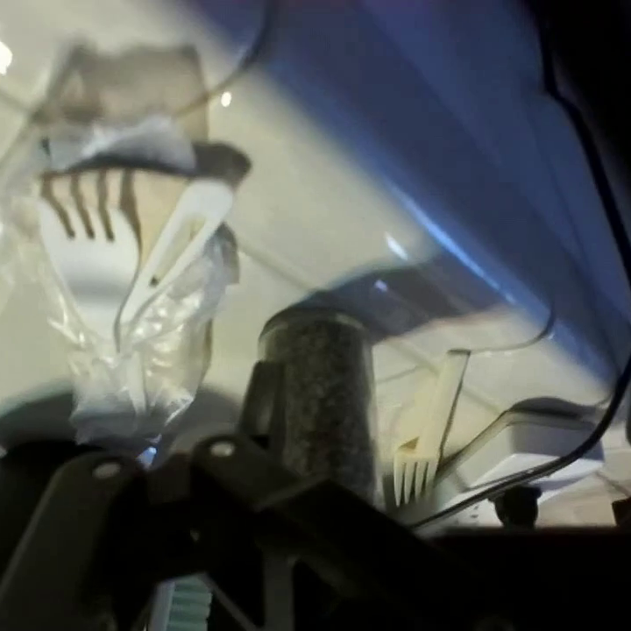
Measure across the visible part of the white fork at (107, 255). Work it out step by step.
Actual size ~ 2.6 cm
Edges: (51, 262), (139, 252)
Size in the image = sqrt((139 - 51)**2 + (262 - 252)**2) = 89 px
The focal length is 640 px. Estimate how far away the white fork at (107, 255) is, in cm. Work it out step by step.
Depth = focal length * actual size / size in the image = 640 * 2.6 / 89 = 18.7 cm
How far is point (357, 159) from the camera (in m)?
0.170
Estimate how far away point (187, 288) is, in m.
0.197
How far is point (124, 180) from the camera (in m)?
0.160
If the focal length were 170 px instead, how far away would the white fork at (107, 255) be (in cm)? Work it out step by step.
Depth = focal length * actual size / size in the image = 170 * 2.6 / 89 = 5.0 cm
